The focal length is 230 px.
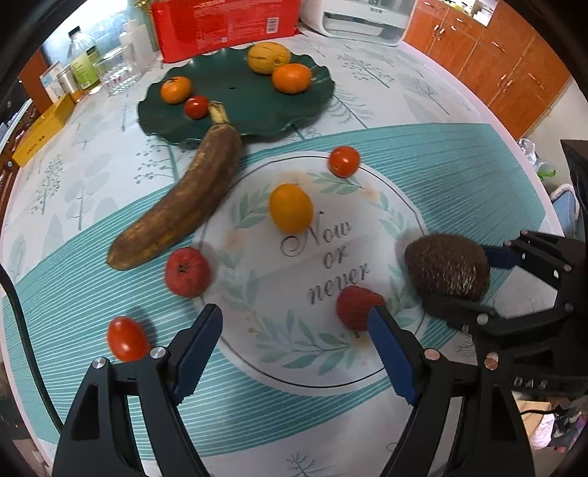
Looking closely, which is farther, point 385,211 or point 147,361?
point 385,211

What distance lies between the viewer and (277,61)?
0.718 ft

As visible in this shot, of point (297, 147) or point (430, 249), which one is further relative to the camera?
point (297, 147)

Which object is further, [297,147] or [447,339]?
[297,147]

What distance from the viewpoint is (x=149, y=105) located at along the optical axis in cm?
19.4

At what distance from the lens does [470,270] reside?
0.372 feet

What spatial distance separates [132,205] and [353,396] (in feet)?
0.816

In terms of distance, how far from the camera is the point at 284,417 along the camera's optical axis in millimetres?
127

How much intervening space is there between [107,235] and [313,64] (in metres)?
0.325

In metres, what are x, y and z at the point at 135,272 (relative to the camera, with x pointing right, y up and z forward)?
(-0.129, -0.019, 0.152)

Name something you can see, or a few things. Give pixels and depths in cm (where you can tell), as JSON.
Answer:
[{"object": "white appliance", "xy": [363, 18]}, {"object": "desk", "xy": [422, 95], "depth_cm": 27.5}, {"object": "yellow box", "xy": [42, 128]}, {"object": "red box", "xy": [224, 26]}, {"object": "bottle", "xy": [83, 59]}]

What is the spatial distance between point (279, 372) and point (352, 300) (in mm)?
70

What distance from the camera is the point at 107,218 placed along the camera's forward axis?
0.165 meters

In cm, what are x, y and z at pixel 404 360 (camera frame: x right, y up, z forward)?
(4.2, -4.2, 7.1)

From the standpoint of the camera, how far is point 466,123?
0.269 m

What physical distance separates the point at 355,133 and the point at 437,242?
5.94 inches

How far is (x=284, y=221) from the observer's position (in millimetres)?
154

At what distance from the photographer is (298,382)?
13.7cm
